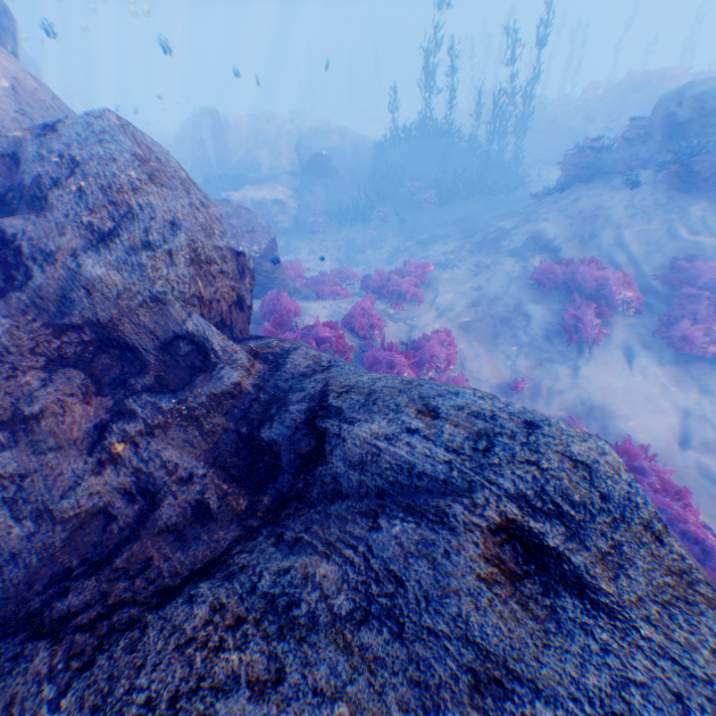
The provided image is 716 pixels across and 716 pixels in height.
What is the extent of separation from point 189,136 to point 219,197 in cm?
1122

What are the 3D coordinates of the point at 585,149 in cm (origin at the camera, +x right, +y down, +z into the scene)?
(855, -783, 1365)

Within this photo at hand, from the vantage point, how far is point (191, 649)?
2.13m

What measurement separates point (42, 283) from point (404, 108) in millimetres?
63001

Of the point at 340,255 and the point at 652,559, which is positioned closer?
the point at 652,559

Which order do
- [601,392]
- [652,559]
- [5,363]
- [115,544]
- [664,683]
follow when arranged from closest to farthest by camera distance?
[664,683], [652,559], [115,544], [5,363], [601,392]

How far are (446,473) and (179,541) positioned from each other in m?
2.33

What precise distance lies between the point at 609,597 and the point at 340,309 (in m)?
8.63

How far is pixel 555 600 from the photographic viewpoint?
7.17ft

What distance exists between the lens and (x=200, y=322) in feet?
14.0

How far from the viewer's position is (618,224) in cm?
1084

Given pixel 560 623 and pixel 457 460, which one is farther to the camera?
pixel 457 460

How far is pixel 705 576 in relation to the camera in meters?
2.46

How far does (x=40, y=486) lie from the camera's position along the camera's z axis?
3294mm

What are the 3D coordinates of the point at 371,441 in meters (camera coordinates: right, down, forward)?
(0.11, 0.69, 3.00)

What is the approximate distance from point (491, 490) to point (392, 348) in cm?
599

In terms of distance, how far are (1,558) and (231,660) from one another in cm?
234

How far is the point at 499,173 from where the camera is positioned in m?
19.4

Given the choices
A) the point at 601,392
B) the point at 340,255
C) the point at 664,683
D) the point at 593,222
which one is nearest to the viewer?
the point at 664,683

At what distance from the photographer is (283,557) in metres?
2.68

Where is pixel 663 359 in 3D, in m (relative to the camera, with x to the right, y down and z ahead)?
(7.19, 0.04, 8.55)

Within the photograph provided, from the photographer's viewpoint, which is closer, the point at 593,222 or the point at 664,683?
the point at 664,683

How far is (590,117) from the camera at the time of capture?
22.5 metres
